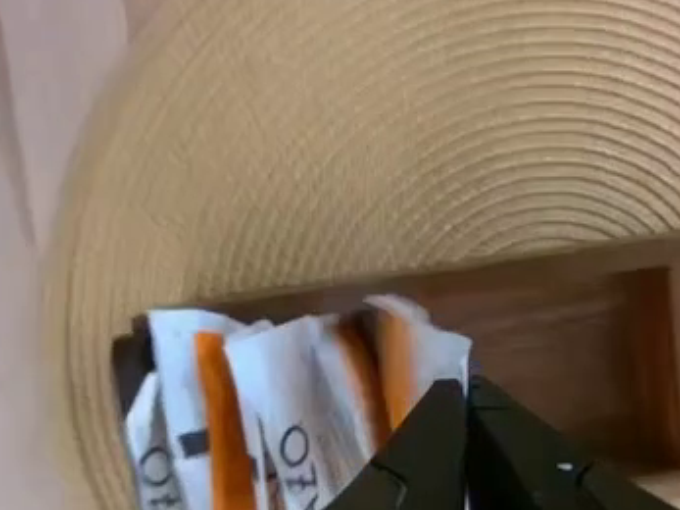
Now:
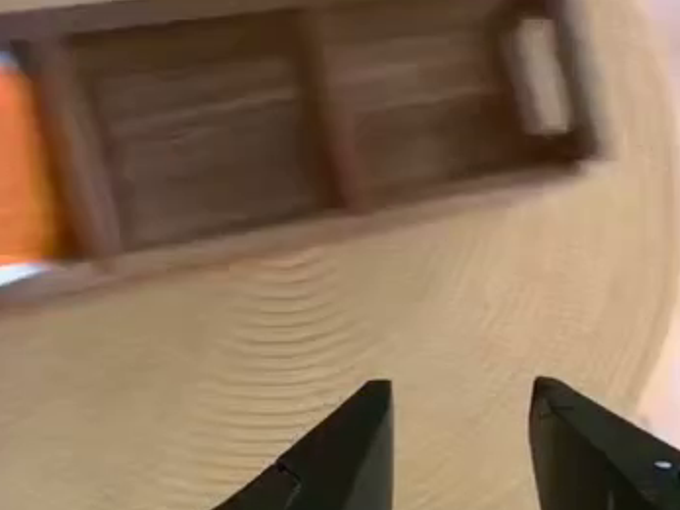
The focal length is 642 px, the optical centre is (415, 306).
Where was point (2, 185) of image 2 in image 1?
hidden
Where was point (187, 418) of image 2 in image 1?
out of view
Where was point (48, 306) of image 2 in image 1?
hidden
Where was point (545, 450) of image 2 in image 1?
on the gripper
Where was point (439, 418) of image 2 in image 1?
out of view
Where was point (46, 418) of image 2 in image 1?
out of view
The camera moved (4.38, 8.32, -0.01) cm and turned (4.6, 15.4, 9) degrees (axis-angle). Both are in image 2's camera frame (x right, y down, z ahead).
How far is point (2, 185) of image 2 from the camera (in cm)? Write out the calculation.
Match in image 1: hidden, so can't triangulate
Estimated depth ≈ 18.4 cm
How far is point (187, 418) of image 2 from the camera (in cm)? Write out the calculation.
Match in image 1: out of view, so can't triangulate
Estimated depth ≈ 23.4 cm
